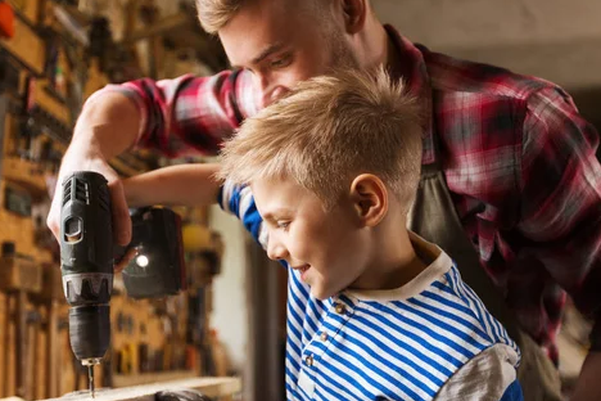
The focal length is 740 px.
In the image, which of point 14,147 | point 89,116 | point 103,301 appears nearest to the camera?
point 103,301

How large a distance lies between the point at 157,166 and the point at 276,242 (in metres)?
3.30

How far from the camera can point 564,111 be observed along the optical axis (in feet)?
4.04

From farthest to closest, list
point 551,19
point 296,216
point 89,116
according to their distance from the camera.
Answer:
1. point 551,19
2. point 89,116
3. point 296,216

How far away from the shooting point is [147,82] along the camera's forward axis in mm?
1640

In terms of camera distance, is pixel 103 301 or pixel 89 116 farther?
pixel 89 116

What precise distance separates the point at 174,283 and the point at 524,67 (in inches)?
164

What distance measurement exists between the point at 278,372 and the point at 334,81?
5.24 m

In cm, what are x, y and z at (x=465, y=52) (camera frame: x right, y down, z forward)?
(103, -93, 464)

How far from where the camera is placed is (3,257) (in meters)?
2.39

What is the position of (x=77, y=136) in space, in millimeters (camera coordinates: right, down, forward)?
(-420, -120, 1381)

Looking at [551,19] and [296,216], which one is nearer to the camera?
[296,216]

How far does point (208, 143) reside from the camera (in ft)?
5.52

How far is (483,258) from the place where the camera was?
4.41ft

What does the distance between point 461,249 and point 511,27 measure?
136 inches

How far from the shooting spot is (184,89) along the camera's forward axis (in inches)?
64.7

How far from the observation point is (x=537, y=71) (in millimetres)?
5127

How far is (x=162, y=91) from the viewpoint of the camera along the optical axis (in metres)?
1.65

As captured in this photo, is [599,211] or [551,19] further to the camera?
[551,19]

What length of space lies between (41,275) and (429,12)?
2.71 m

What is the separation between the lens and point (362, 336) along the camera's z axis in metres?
1.00

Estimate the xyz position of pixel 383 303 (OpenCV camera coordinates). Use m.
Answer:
(0.11, 0.14, 1.00)

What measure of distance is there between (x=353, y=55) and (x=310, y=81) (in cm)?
23
